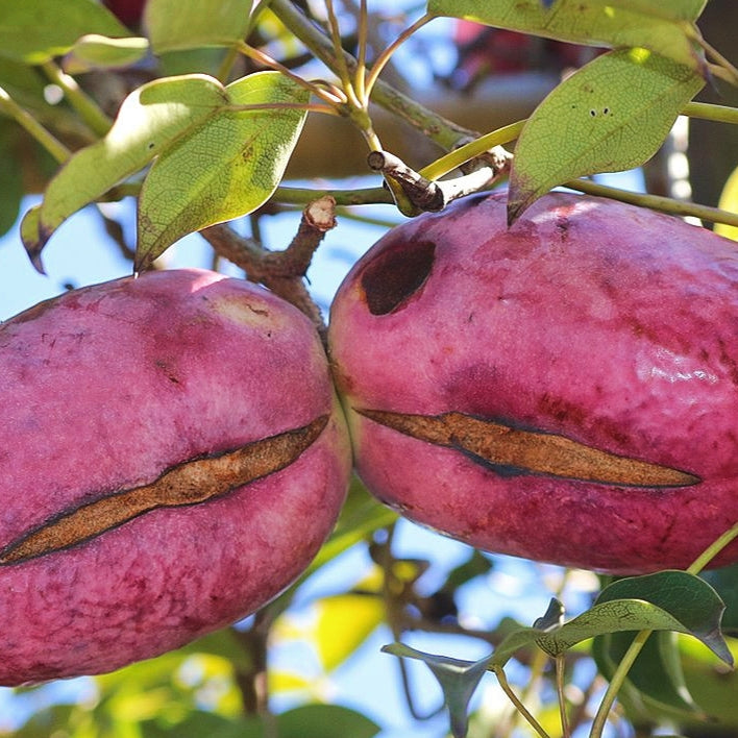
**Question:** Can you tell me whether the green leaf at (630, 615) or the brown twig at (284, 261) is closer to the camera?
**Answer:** the green leaf

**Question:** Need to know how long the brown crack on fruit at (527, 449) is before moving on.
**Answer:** 4.7 cm

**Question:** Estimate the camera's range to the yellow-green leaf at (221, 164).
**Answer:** 25.3 cm

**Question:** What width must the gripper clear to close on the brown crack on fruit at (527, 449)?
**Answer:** 0.6 cm

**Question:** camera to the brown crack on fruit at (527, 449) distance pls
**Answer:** 25.4 cm

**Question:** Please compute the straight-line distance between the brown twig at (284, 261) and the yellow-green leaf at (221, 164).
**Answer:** 3.0 cm

